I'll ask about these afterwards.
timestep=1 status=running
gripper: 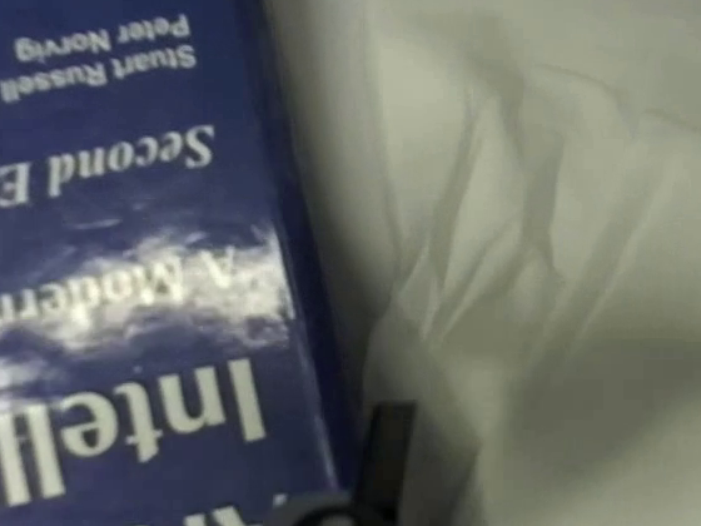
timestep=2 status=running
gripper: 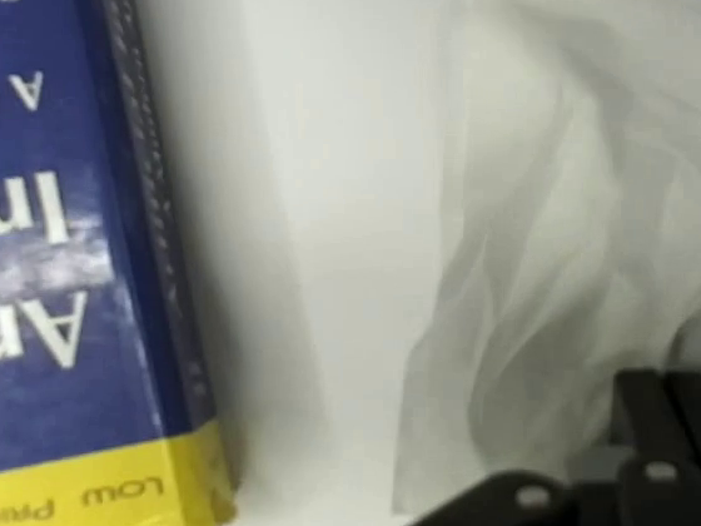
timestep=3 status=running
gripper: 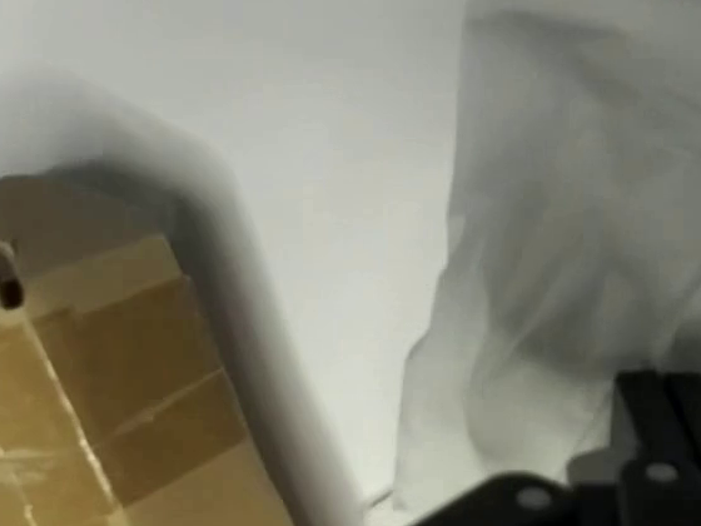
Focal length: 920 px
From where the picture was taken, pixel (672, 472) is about twelve centimetres away.
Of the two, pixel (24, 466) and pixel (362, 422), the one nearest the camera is pixel (24, 466).
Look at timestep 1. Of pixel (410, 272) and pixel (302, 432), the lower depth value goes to pixel (302, 432).
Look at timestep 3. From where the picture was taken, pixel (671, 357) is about seventeen centimetres away.
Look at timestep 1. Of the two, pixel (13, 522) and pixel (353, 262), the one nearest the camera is pixel (13, 522).
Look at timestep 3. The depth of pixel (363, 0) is twenty-six centimetres.
